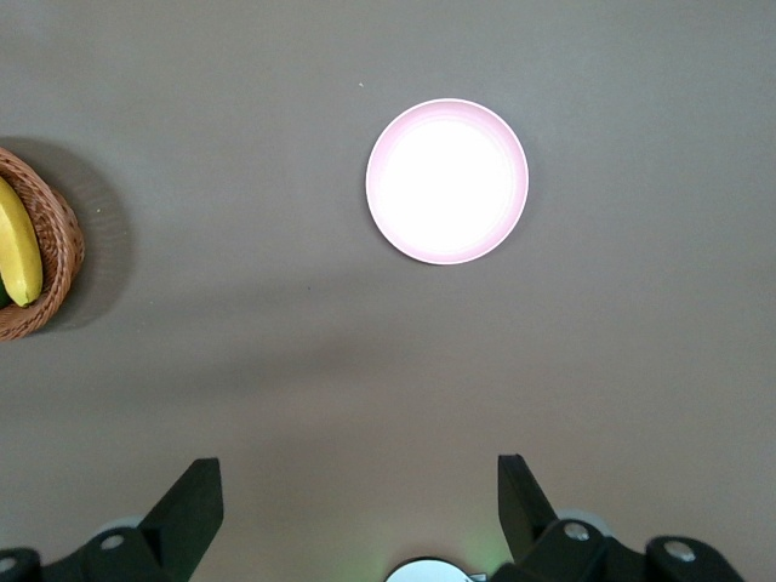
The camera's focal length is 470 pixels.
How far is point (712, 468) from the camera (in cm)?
66.7
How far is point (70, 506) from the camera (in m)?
0.692
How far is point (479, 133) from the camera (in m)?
0.571
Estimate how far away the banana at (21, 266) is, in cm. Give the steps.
Actual size: about 12.8 cm
Edges: (21, 201), (21, 306)
Size in the image = 306 - 201 = 105 px
Distance = focal length * actual size / size in the image = 470 * 12.8 / 105 = 57.3 cm
